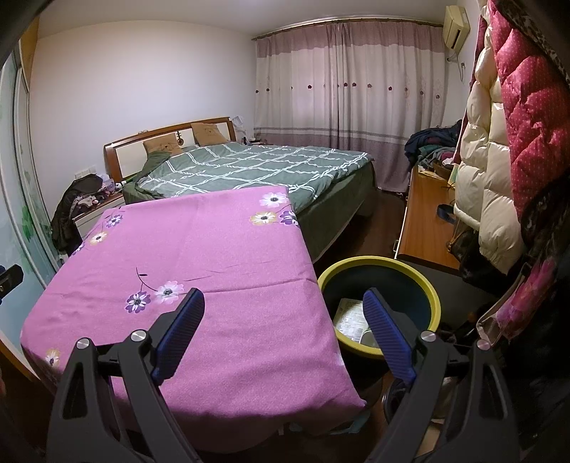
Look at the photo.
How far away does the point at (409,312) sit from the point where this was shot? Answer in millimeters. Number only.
374
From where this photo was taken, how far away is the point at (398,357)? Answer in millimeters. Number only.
68
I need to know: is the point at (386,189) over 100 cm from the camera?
yes
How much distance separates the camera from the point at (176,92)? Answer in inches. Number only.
83.2
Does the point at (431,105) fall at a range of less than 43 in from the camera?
no
